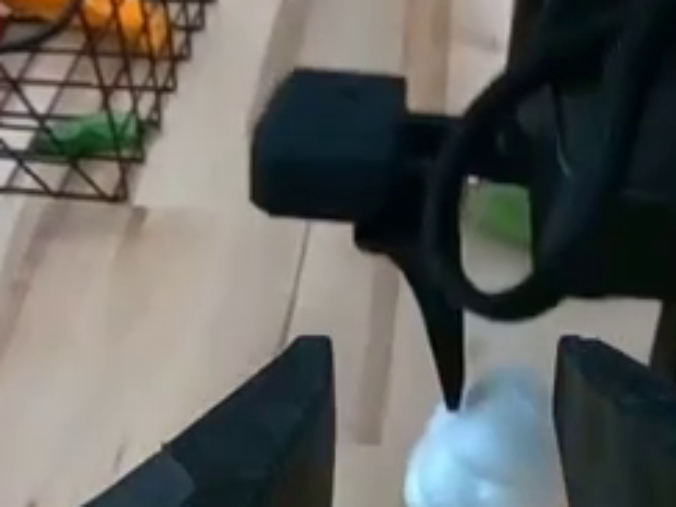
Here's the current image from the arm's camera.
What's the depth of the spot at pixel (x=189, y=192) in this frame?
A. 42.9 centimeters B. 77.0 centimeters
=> A.
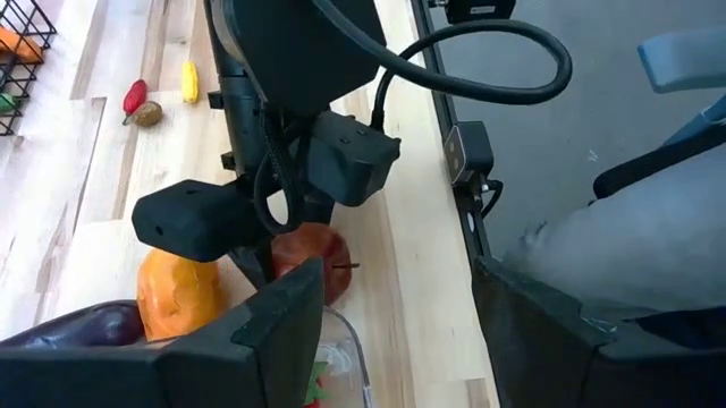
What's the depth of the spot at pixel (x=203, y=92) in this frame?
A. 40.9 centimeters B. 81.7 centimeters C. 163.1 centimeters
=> A.
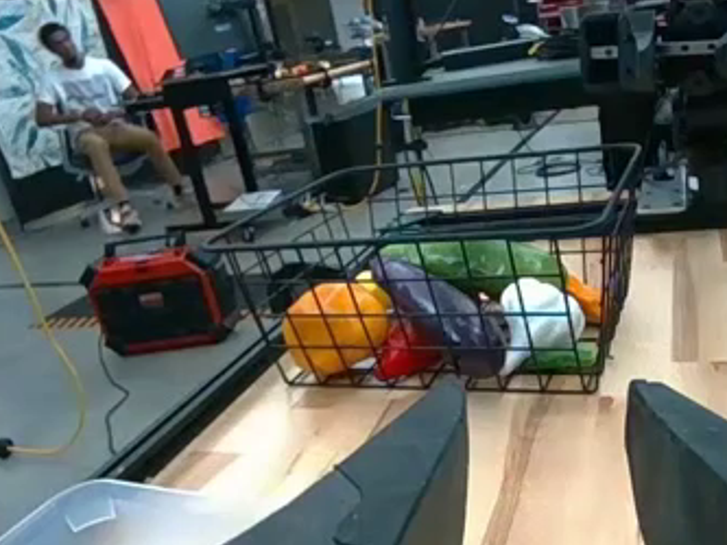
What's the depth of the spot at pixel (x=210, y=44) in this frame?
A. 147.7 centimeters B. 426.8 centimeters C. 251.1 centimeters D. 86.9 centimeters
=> B.
